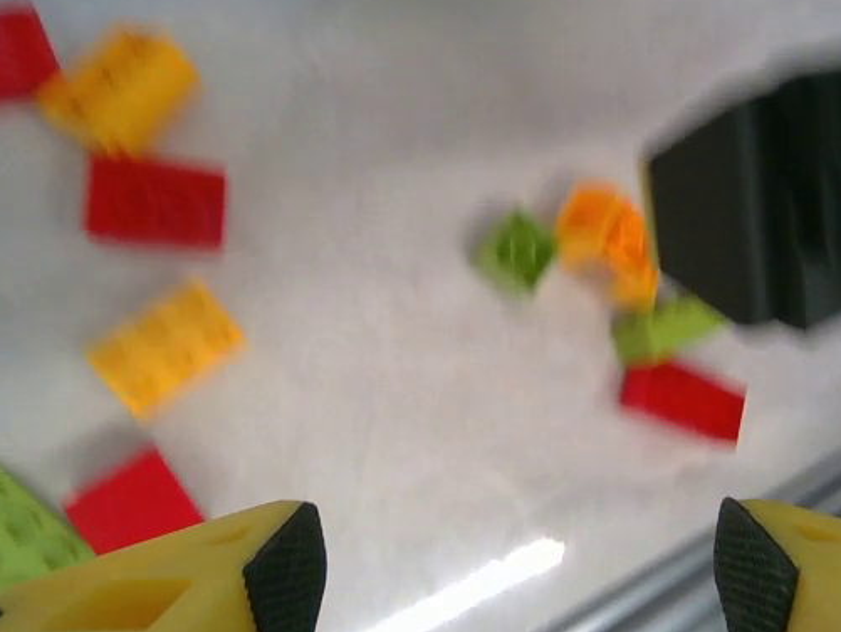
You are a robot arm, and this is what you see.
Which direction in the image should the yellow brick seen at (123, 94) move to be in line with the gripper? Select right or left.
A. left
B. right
B
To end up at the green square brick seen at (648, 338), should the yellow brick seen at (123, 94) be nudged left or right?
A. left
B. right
B
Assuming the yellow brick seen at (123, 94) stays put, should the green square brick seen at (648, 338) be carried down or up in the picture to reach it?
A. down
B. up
B
